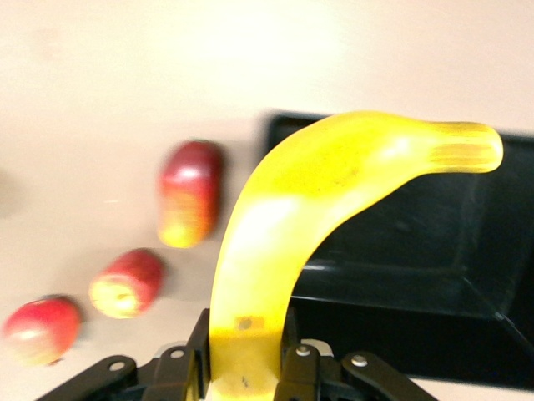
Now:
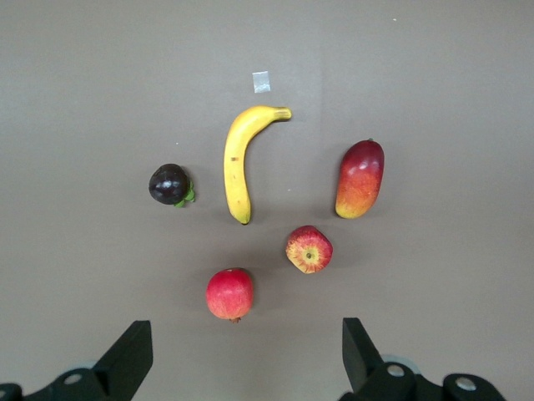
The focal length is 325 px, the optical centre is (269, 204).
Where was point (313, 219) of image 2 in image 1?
[147, 240]
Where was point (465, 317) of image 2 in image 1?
hidden
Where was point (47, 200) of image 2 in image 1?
out of view
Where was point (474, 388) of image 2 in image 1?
on the gripper
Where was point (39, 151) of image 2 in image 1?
out of view
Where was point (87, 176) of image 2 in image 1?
out of view
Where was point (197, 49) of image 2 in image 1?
out of view
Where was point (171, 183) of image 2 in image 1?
out of view
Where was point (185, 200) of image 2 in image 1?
out of view
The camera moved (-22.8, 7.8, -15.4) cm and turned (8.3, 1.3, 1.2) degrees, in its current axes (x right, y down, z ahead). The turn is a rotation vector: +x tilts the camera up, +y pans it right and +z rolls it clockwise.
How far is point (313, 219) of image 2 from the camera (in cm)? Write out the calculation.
In image 1: (147, 240)
Lens distortion: small
Corrected for the turn = (147, 240) rotated by (-8.3, -1.3, -1.2) degrees = (136, 292)
Disparity in x = 136 - 313 = -177 px
Pixels from centre = 136 - 269 = -133 px
Depth = (focal length × move right - pixels from centre × move ahead) / disparity = (325 × (-22.8) - (-133) × (-15.4)) / (-177) = (-7410 - 2048.2) / (-177) = -9458.2 / (-177) = 53.4 cm
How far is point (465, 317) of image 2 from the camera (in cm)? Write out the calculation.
In image 1: hidden, so can't triangulate
Depth ≈ 56.0 cm
